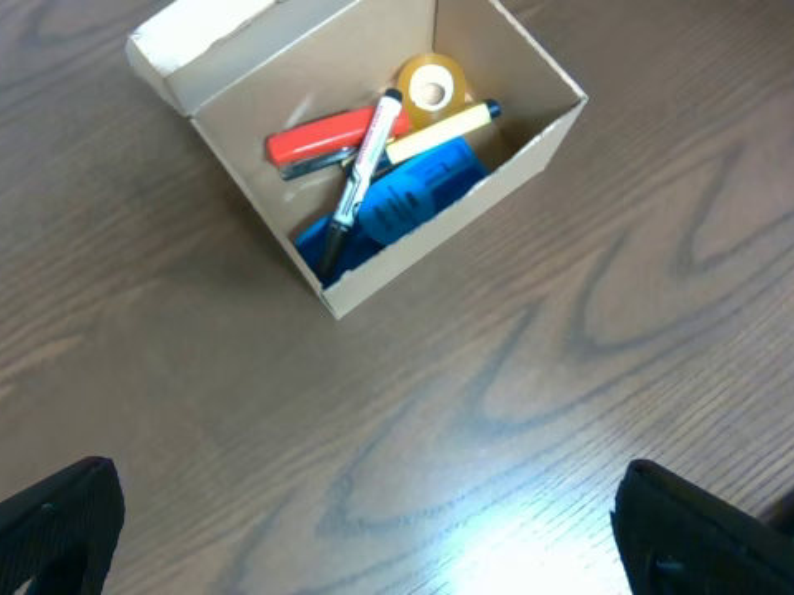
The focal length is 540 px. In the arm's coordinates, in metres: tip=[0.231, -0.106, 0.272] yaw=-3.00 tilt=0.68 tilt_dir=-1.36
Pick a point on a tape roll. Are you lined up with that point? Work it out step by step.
Tape roll: at (434, 85)
Where the gripper would land if it went straight down: (384, 438)
Offset right in the image ≈ 0.038 m
Offset up in the image ≈ 0.258 m
Image right, in the arm's axes = (cos(yaw), sin(yaw)) = (cos(-3.00), sin(-3.00)) = (-0.990, -0.141)
Image up, in the arm's axes = (-sin(yaw), cos(yaw)) = (0.141, -0.990)
Move = offset right × image right + offset up × image up = 0.038 × (-0.990, -0.141) + 0.258 × (0.141, -0.990) = (-0.001, -0.261) m
Target = tip + move = (0.231, -0.106) + (-0.001, -0.261) = (0.230, -0.367) m
Length of the move = √((-0.001)² + (-0.261)²) = 0.261 m
Lined up (within 0.02 m)? 0.261 ≥ 0.02, so no
